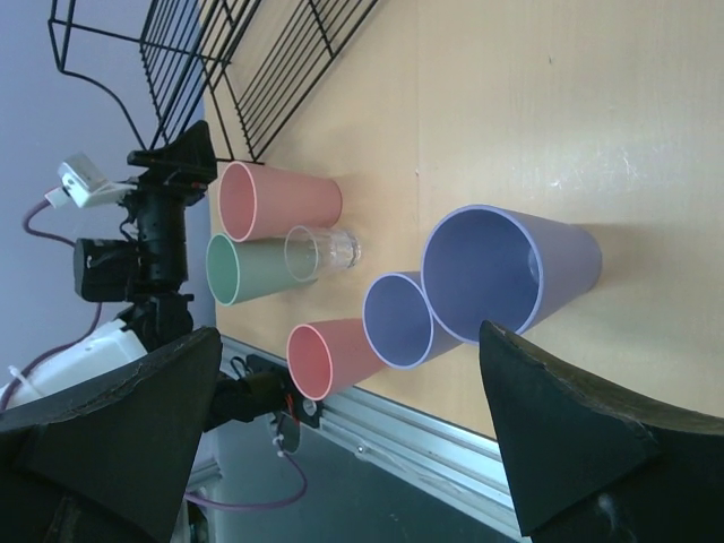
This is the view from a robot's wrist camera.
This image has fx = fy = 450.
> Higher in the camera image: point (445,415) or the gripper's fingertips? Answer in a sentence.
The gripper's fingertips are higher in the camera image.
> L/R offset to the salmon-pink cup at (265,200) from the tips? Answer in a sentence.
The TCP must translate sideways to align with the salmon-pink cup at (265,200), by 9.6 centimeters to the left.
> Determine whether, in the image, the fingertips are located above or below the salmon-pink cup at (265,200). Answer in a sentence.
In the image, the fingertips are below the salmon-pink cup at (265,200).
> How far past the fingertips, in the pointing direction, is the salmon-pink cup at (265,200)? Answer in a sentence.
Along the gripper's pointing direction, the salmon-pink cup at (265,200) lies ahead of the fingertips by 27.4 centimeters.
